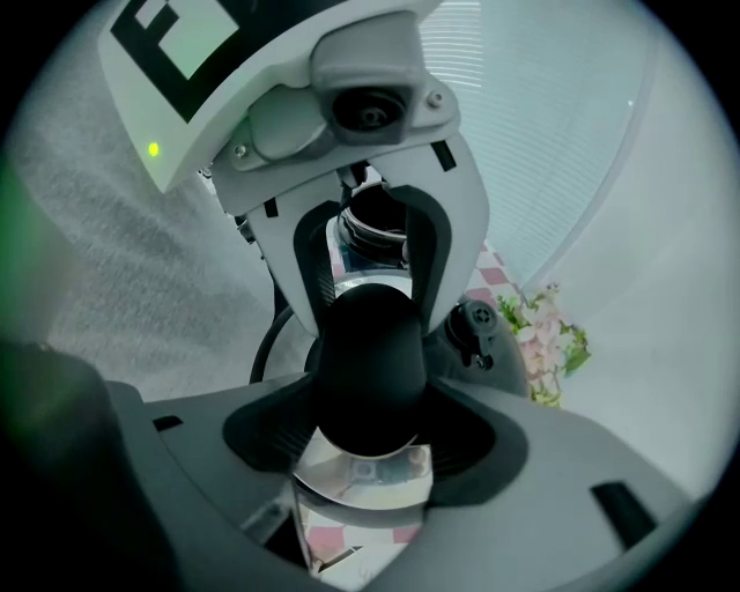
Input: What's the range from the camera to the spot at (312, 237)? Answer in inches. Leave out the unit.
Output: 4.1
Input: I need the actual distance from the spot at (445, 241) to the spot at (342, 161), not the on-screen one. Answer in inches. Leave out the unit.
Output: 2.6
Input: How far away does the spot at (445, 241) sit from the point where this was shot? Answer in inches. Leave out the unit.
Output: 3.6
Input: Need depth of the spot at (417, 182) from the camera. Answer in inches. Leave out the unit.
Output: 2.9
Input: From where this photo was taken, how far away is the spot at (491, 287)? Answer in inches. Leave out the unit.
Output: 17.6
